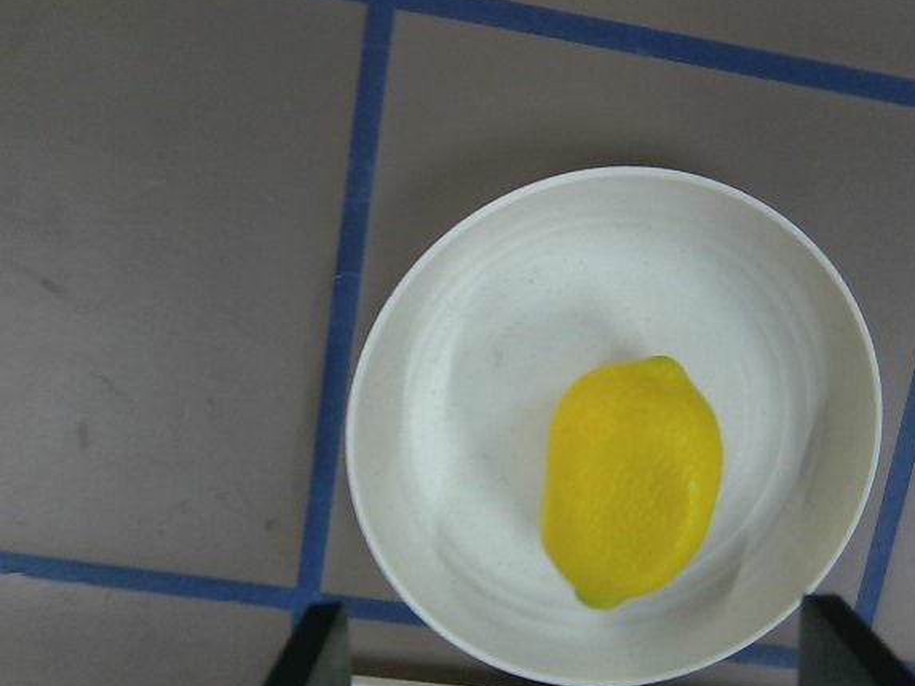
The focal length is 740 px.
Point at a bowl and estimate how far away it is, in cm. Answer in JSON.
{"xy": [591, 268], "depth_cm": 28.1}
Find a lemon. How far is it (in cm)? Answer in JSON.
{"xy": [636, 450], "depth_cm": 23.7}
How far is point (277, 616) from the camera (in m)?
0.31
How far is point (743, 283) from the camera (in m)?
0.28
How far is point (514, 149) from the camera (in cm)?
27.6
